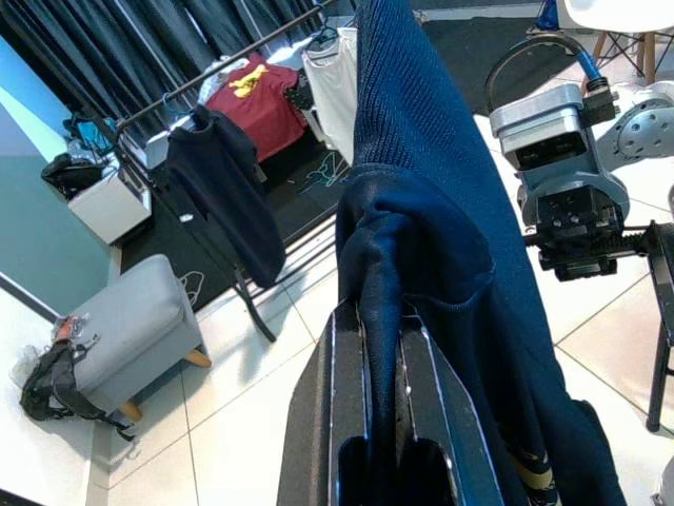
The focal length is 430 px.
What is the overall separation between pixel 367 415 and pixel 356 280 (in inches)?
1.21

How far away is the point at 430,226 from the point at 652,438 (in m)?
1.079

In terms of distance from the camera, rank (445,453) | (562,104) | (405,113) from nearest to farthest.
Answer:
(445,453) < (405,113) < (562,104)

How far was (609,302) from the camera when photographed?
1.062m

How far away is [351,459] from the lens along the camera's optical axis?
6.4 cm

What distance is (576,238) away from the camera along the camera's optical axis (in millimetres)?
313

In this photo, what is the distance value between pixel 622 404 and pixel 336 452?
3.641ft

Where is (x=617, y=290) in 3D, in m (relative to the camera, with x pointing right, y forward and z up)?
(0.706, 1.071, -0.103)

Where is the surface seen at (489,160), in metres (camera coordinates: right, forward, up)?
(0.051, 0.144, 0.030)

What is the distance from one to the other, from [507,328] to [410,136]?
56mm

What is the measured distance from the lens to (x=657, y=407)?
83.9cm

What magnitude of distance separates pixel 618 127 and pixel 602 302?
918 millimetres

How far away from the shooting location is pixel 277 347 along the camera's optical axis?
1.392 m

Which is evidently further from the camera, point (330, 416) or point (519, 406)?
point (519, 406)

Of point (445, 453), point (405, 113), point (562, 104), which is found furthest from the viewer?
point (562, 104)

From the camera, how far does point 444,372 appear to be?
2.93 inches

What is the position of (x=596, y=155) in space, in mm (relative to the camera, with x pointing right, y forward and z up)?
(181, 297, 66)

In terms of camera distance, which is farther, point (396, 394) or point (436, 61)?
point (436, 61)

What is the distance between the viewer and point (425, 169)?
4.57 inches

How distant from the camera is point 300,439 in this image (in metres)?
0.067

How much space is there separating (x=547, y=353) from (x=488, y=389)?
42mm

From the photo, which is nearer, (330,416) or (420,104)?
(330,416)

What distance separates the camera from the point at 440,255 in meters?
0.098
